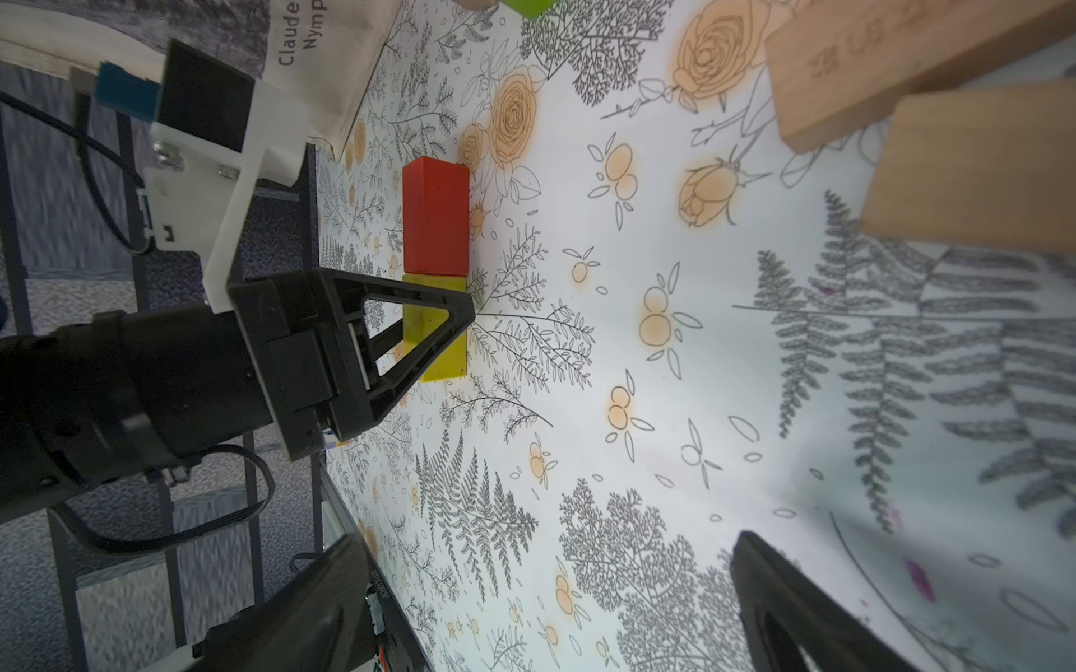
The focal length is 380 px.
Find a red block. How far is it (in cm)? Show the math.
Location: (435, 180)
Edges: (402, 216), (467, 216)
Apparent size = 467 - 402 = 65 px
True size: about 3.8 cm
Depth = focal length * true size / apparent size = 380 * 3.8 / 65 = 22.2 cm
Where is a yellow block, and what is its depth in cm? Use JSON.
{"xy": [423, 320], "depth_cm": 20.6}
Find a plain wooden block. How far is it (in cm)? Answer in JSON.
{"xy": [977, 169], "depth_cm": 6.8}
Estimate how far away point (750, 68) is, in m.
0.107
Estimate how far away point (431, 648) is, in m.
0.314
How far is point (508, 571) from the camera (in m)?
0.217
